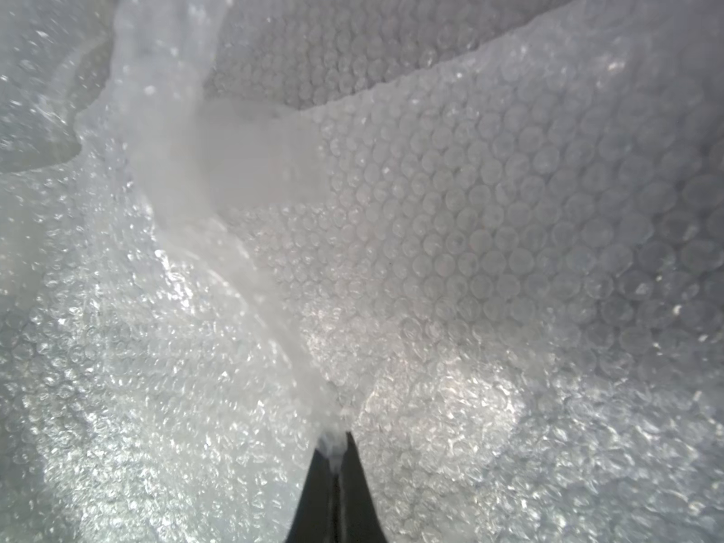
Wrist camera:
> Estimate the distance between the camera and the spot at pixel (583,287).
A: 54.7 cm
B: 5.4 cm
C: 25.3 cm
D: 11.7 cm
D
> Determine whether the spot at pixel (401,521) or the spot at pixel (615,310) is closer to the camera.
A: the spot at pixel (615,310)
B: the spot at pixel (401,521)
A
> Camera distance of the spot at pixel (130,356)?
A: 17.0 cm
B: 34.8 cm
C: 71.4 cm
D: 146.4 cm
A
> Let me know the depth of the spot at pixel (578,297).
A: 7.7 cm
B: 5.0 cm
C: 11.8 cm
C
> What's the length of the vector from the spot at pixel (615,310) to the spot at pixel (578,297)?
1.1 cm.
> Kindly provide the distance between the spot at pixel (130,356) and the spot at pixel (526,107).
A: 14.7 cm
B: 22.9 cm
B
